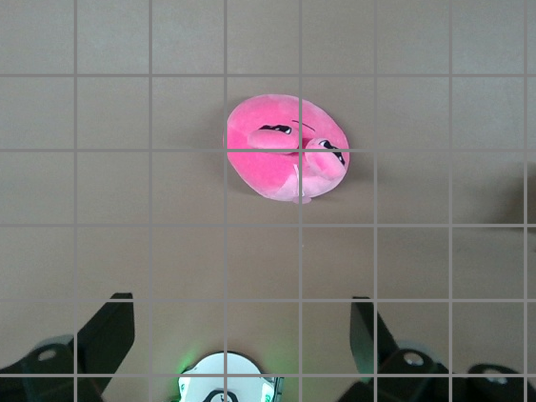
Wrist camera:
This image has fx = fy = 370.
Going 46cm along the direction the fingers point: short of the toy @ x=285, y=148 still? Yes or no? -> No
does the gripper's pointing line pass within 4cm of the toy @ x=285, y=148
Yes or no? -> No
